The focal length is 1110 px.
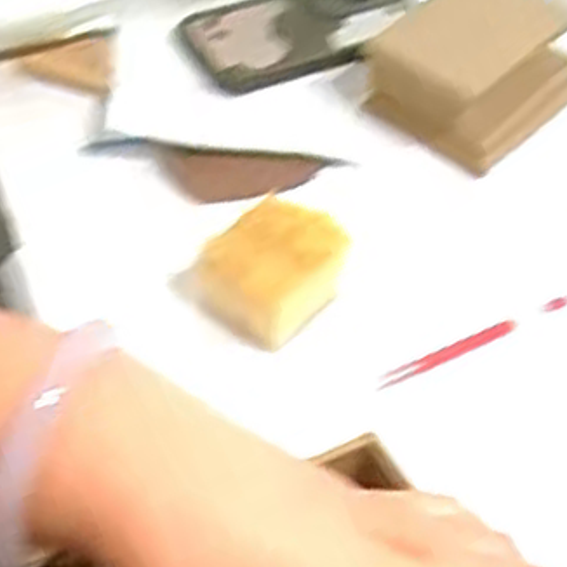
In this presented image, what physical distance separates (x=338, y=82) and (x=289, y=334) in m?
0.212

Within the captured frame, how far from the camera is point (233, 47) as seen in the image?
2.404ft

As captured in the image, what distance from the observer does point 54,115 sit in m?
0.679

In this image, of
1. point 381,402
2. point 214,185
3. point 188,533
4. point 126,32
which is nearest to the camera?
point 188,533

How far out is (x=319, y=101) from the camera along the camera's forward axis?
2.341 feet

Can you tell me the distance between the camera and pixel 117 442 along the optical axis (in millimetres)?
323

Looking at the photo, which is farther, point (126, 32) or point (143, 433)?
point (126, 32)

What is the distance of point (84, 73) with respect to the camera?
2.316ft

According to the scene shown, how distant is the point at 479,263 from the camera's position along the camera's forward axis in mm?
625

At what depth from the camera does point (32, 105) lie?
0.691 m

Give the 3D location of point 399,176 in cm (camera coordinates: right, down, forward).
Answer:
(7.0, -6.4, 67.0)

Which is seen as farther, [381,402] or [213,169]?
[213,169]

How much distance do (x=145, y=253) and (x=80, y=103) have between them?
0.125m

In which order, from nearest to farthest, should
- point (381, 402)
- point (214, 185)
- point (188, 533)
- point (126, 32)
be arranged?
point (188, 533) < point (381, 402) < point (214, 185) < point (126, 32)

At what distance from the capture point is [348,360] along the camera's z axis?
22.63 inches

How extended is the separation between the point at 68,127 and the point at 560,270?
0.300 metres

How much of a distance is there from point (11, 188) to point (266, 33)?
204 mm

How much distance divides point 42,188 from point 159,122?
0.263 feet

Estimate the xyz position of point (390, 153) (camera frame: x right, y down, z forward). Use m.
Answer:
(0.066, -0.079, 0.685)

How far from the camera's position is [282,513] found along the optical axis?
1.073 feet

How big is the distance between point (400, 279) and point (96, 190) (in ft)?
0.610

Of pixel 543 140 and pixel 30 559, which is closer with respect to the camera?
pixel 30 559

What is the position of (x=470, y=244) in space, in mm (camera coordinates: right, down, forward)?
(107, -22, 634)
